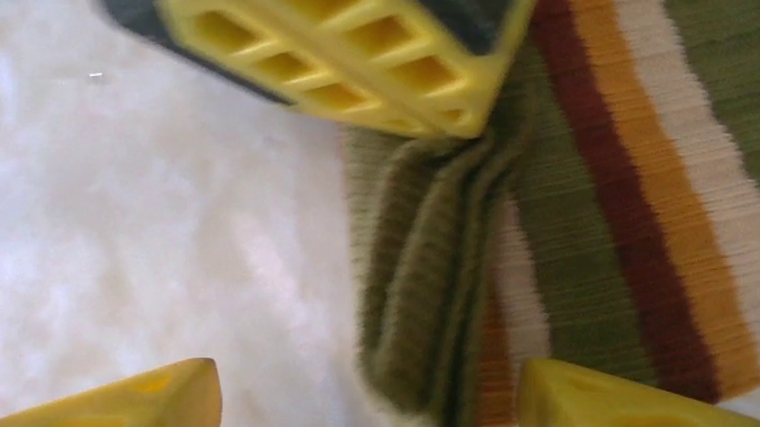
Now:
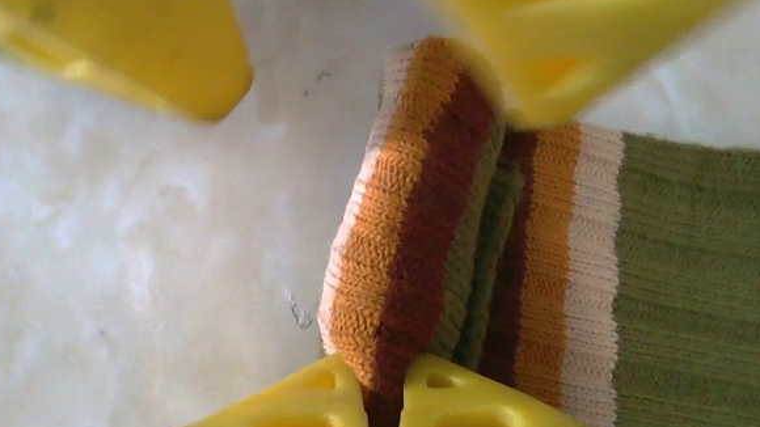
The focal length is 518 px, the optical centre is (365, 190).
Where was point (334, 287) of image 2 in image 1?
moved
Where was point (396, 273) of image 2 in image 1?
moved
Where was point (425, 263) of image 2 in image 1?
moved
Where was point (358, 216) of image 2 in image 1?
moved
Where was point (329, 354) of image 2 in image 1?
moved
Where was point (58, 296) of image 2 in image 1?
[227, 128]
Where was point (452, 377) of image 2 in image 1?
on the gripper
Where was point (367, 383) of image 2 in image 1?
on the gripper
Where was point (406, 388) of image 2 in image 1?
on the gripper
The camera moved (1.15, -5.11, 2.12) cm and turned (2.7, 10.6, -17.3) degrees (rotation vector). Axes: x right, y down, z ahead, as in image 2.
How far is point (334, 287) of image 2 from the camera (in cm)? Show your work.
Match in image 1: it moved, so can't triangulate
Depth by eye ≈ 8.9 cm
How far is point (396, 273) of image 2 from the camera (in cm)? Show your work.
Match in image 1: it moved, so can't triangulate
Depth by eye ≈ 8.8 cm
